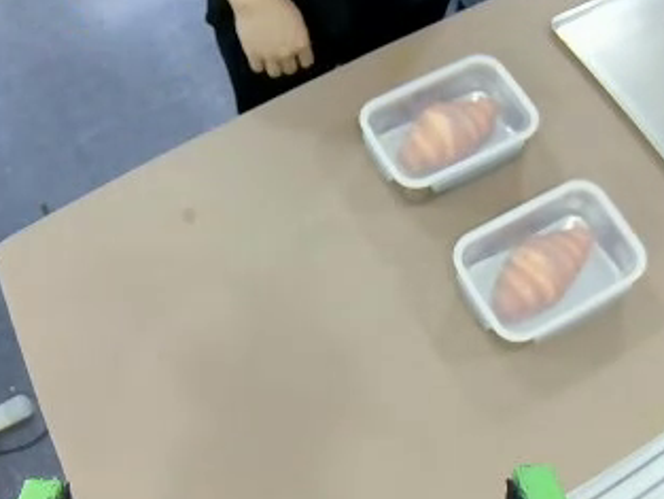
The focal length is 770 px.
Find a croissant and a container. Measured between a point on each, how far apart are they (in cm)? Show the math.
Croissant: pixel (544, 266), depth ~ 79.3 cm
Container: pixel (616, 266), depth ~ 81.7 cm
Offset in the image plane ~ 9.6 cm
Depth offset = 81.7 - 79.3 = 2.4 cm
Total distance = sqrt(offset in the image plane**2 + depth offset**2) = sqrt(9.6**2 + 2.4**2) = 9.9 cm
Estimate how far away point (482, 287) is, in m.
0.83
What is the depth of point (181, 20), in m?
2.25
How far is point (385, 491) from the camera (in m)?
0.77
